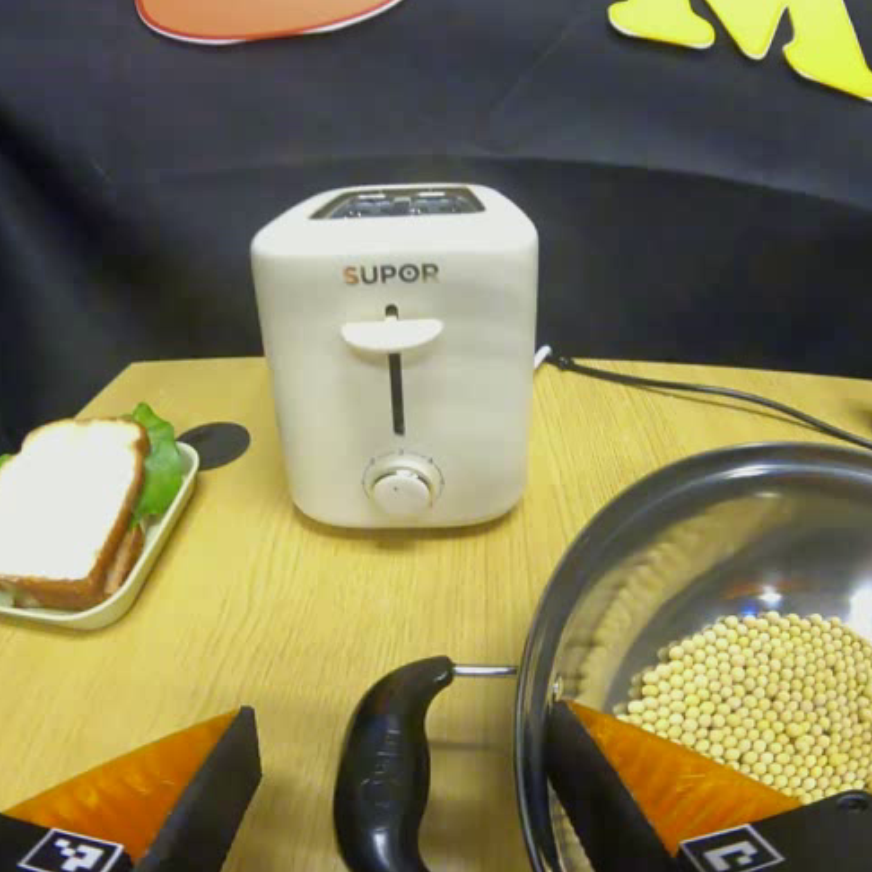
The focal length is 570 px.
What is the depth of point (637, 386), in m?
0.40
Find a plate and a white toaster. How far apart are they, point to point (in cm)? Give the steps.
Plate: at (87, 619), depth ≈ 21.1 cm
White toaster: at (390, 266), depth ≈ 19.4 cm
Difference across the image ≈ 20.4 cm
Depth difference = 21.1 − 19.4 = 1.7 cm
Straight-line distance = √(difference across the image² + depth difference²) = √(20.4² + 1.7²) = 20.5 cm
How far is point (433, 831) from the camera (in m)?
0.15
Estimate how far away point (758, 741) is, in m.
0.16
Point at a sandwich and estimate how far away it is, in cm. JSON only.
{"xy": [47, 544], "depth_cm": 21.9}
